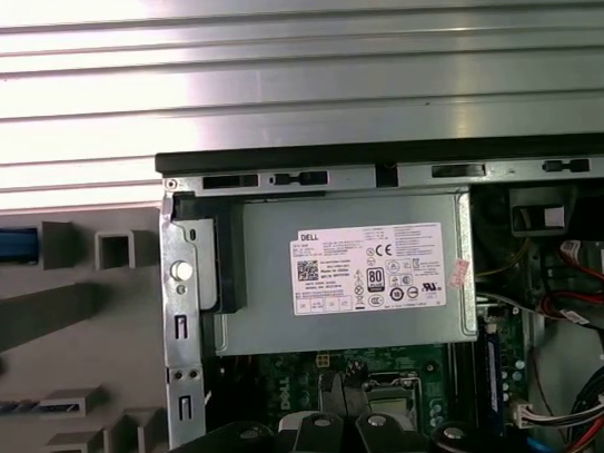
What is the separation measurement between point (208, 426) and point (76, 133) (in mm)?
287

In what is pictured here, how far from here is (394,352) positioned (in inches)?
14.22

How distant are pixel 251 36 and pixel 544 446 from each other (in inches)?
16.27

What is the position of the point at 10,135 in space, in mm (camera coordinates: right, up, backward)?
(-252, 79, -384)

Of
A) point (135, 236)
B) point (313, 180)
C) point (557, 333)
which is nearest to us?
point (313, 180)

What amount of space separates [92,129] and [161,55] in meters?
0.088

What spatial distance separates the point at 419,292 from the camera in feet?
0.726

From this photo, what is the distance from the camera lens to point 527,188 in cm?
22.2

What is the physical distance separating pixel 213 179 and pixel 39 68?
277 mm

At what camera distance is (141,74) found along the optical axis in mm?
383

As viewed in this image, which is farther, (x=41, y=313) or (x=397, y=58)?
(x=397, y=58)

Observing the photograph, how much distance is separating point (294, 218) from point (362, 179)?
0.039 meters

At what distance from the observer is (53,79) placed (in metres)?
0.384

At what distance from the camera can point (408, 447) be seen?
96 millimetres

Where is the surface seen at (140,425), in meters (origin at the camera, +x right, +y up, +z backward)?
(-0.128, -0.158, -0.354)

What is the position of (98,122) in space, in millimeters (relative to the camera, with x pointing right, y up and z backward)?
(-176, 90, -383)

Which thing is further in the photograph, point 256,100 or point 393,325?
point 256,100

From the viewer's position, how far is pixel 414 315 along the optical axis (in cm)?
22.1

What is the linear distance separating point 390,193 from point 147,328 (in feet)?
0.839

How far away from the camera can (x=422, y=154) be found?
0.211 metres

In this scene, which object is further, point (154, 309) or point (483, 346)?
point (154, 309)

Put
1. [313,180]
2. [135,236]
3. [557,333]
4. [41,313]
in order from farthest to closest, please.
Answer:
[557,333]
[135,236]
[41,313]
[313,180]

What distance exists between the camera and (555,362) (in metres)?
0.366
